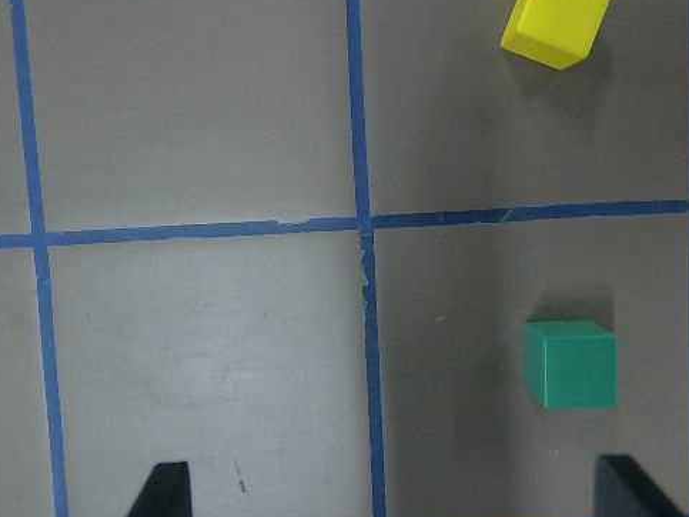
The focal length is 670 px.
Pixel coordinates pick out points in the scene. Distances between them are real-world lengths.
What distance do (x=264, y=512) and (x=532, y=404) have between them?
0.216 metres

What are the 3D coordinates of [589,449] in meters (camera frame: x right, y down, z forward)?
(0.183, 0.142, 0.503)

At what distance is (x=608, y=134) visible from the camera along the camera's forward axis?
0.469m

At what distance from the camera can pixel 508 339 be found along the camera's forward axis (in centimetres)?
49.1

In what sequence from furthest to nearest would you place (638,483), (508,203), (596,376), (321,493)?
(321,493), (508,203), (596,376), (638,483)

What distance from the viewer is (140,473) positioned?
505 millimetres

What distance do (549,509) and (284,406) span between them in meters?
0.215

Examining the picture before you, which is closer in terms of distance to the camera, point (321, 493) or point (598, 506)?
point (598, 506)

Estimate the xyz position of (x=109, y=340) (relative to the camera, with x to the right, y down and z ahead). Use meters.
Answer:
(-0.172, 0.060, 0.492)

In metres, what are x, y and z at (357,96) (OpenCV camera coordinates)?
(0.009, -0.114, 0.465)

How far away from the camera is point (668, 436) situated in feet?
1.645

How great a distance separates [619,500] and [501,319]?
362 mm

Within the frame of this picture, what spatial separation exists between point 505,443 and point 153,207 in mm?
311

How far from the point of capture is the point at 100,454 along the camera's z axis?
505 millimetres

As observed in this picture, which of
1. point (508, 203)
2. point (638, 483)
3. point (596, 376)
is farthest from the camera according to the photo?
point (508, 203)

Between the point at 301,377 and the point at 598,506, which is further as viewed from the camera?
the point at 301,377

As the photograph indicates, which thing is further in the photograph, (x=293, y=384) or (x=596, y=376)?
(x=293, y=384)

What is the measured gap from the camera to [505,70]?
462 millimetres

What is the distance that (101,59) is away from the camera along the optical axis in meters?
0.460

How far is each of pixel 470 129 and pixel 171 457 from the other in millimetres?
325

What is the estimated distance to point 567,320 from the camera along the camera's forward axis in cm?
48.7

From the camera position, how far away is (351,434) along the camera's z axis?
0.502 m

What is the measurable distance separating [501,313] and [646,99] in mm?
182
